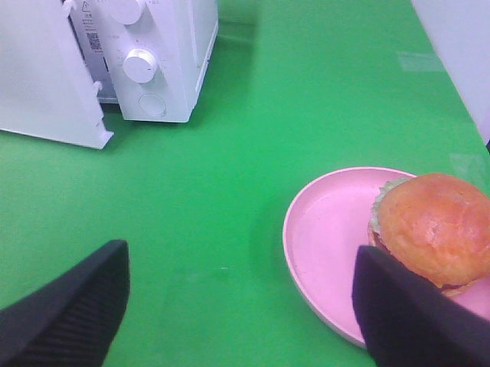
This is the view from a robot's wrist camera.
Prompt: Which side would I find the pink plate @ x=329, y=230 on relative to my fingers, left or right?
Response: right

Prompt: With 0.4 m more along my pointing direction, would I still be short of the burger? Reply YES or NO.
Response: NO

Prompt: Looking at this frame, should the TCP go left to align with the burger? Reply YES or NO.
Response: NO

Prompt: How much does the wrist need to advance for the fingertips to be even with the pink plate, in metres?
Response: approx. 0.258 m

